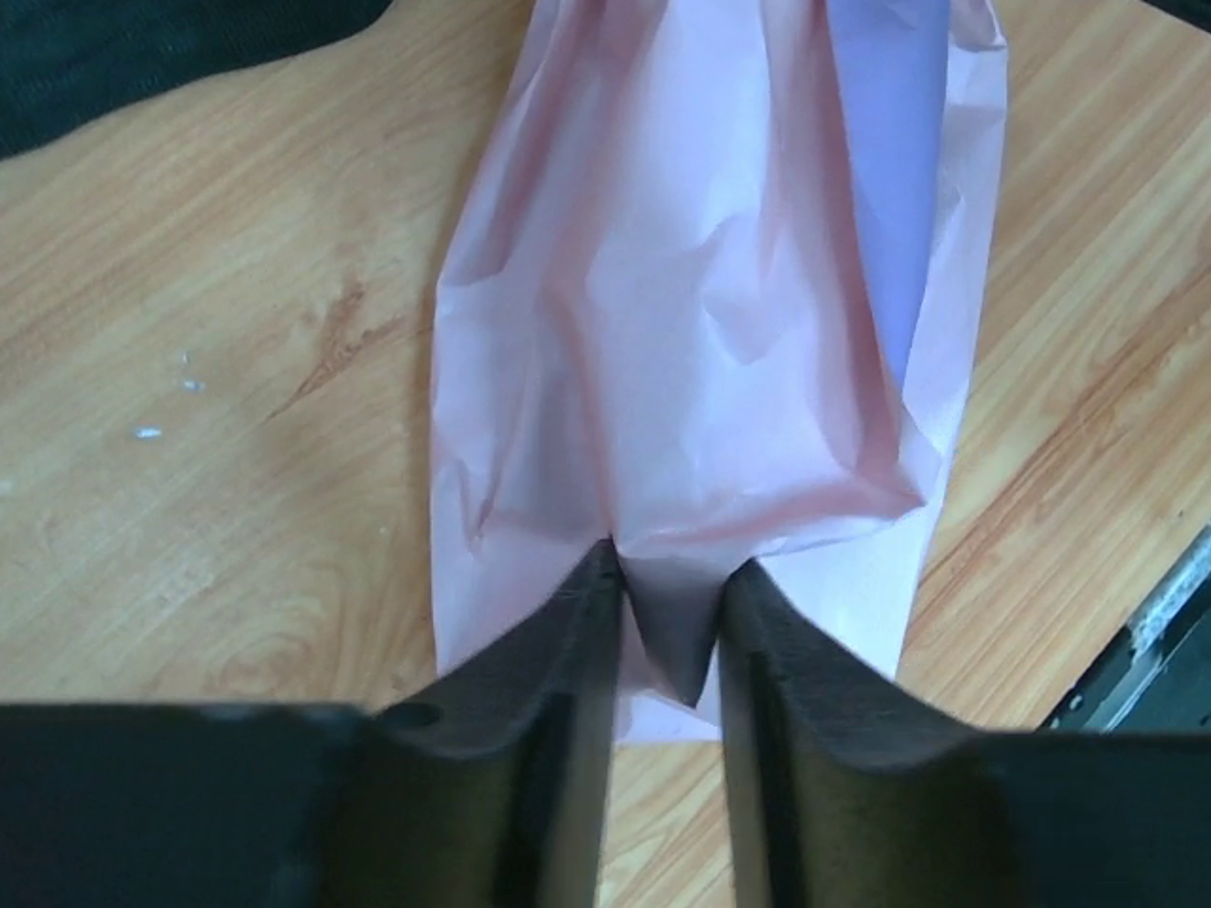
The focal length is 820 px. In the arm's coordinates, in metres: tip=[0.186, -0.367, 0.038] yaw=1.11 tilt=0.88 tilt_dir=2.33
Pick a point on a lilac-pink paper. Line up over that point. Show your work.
Lilac-pink paper: pixel (718, 260)
Going straight down, the gripper lands at: (613, 531)
Error right in the image ≈ -0.003 m
Error up in the image ≈ 0.050 m
Image right, in the arm's axes = (cos(yaw), sin(yaw)) = (cos(1.11), sin(1.11)) = (0.445, 0.896)
Image up, in the arm's axes = (-sin(yaw), cos(yaw)) = (-0.896, 0.445)
Move = error right × image right + error up × image up = -0.003 × (0.445, 0.896) + 0.050 × (-0.896, 0.445) = (-0.046, 0.020) m
New position = tip + move = (0.186, -0.367) + (-0.046, 0.020) = (0.140, -0.347) m
Distance to move = √((-0.046)² + 0.020²) = 0.050 m
Already lined up (within 0.02 m)? 0.050 ≥ 0.02, so no
